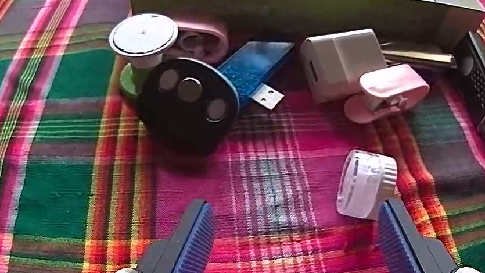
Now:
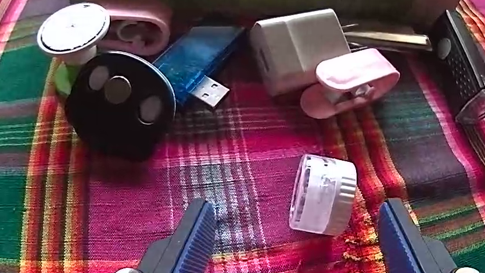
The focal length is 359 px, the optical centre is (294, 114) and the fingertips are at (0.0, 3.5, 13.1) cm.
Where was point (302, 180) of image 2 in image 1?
[350, 171]
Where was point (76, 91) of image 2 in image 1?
[147, 91]
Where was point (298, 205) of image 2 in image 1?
[347, 193]
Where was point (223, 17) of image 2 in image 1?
[277, 32]
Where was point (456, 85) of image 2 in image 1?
[477, 98]
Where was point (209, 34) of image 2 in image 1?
[265, 47]
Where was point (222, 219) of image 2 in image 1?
[279, 204]
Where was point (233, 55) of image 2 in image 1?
[286, 66]
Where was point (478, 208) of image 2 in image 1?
out of view
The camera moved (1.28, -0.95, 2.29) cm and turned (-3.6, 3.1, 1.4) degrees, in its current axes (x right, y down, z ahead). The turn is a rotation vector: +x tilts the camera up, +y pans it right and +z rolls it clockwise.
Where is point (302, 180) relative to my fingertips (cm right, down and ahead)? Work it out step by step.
In image 1: (350, 171)
Lens distortion: small
With the camera's turn undone = (350, 171) rotated by (3.6, -3.1, -1.4) degrees = (331, 147)
Shift in y = 147 - 180 = -33 px
Pixels from centre = 147 - 114 = 33 px
Depth = (focal length * move down - pixels from centre * move ahead) / shift = (359 * (-0.95) - 33 * 2.29) / (-33) = (-341.05 - 75.57) / (-33) = -416.62 / (-33) = 12.6 cm
Right of the camera = (x - centre x) * depth / focal length = (302 - 294) * 12.6 / 359 = 0.3 cm
Down from the camera = (y - centre y) * depth / focal length = (180 - 114) * 12.6 / 359 = 2.3 cm
Offset = (right, down, depth) - fingertips = (0.3, 2.3, 12.6) - (0.0, 3.5, 13.1) = (0.3, -1.2, -0.5) cm
Between the fingers? maybe
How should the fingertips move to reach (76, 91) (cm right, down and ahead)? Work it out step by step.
In image 1: (147, 91)
Lens distortion: too large to triangulate
Depth ≈ 12.6 cm
Right of the camera ≈ -8.8 cm
Down from the camera ≈ -0.9 cm
Offset = (right, down, depth) - fingertips = (-8.8, -0.9, 12.6) - (0.0, 3.5, 13.1) = (-8.8, -4.4, -0.5) cm
Between the fingers? no
